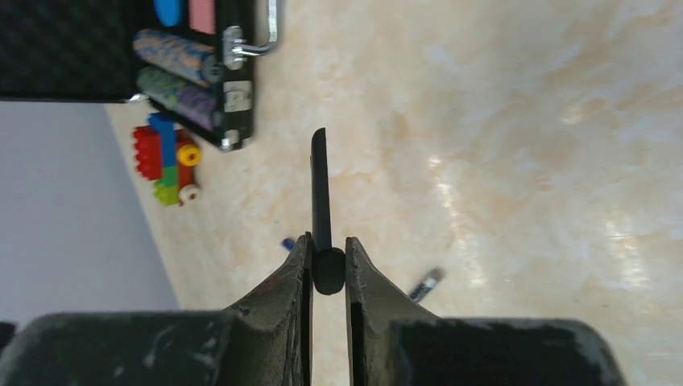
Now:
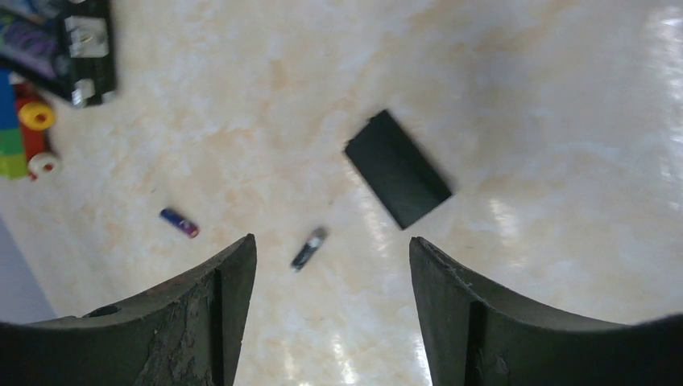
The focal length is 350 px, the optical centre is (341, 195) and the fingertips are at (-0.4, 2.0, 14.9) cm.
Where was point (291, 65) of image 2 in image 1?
[416, 118]
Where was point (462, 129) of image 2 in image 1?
[598, 185]
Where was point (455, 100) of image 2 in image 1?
[590, 156]
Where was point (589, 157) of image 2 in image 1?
out of view
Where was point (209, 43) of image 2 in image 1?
[337, 98]
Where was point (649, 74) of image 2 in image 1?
out of view
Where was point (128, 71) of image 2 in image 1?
[264, 120]
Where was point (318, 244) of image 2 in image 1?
[433, 285]
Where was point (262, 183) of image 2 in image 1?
[379, 223]
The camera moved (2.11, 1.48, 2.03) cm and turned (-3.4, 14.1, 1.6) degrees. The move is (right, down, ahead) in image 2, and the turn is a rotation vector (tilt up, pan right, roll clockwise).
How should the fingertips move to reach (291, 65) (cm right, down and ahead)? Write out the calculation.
Same point in image 1: (416, 118)
Lens distortion: small
Corrected for the turn = (416, 118) rotated by (3.4, -14.1, -1.6) degrees = (327, 97)
Shift in x = 327 - 291 = 36 px
Pixels from centre = 327 - 341 = -14 px
Depth = (focal length * move right - pixels from centre * move ahead) / shift = (350 * 2.11 - (-14) * 2.03) / 36 = (738.5 - (-28.42)) / 36 = 766.92 / 36 = 21.3 cm
Right of the camera = (x - centre x) * depth / focal length = (291 - 341) * 21.3 / 350 = -3.0 cm
Down from the camera = (y - centre y) * depth / focal length = (65 - 195) * 21.3 / 350 = -7.9 cm
From the fingertips = (right, down, depth) - fingertips = (-3.0, -7.9, 21.3) - (-0.4, 2.0, 14.9) = (-2.6, -9.9, 6.4) cm
Between the fingers? no
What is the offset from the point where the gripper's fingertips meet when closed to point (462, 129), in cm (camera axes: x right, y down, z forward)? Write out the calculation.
Same point in image 1: (598, 185)
Lens distortion: small
Corrected for the turn = (598, 185) rotated by (3.4, -14.1, -1.6) degrees = (484, 162)
Shift in y = 162 - 129 = 33 px
Pixels from centre = 162 - 195 = -33 px
Depth = (focal length * move down - pixels from centre * move ahead) / shift = (350 * 1.48 - (-33) * 2.03) / 33 = (518 - (-66.99)) / 33 = 584.99 / 33 = 17.7 cm
Right of the camera = (x - centre x) * depth / focal length = (462 - 341) * 17.7 / 350 = 6.1 cm
Down from the camera = (y - centre y) * depth / focal length = (129 - 195) * 17.7 / 350 = -3.3 cm
From the fingertips = (right, down, depth) - fingertips = (6.1, -3.3, 17.7) - (-0.4, 2.0, 14.9) = (6.5, -5.3, 2.8) cm
Between the fingers? no
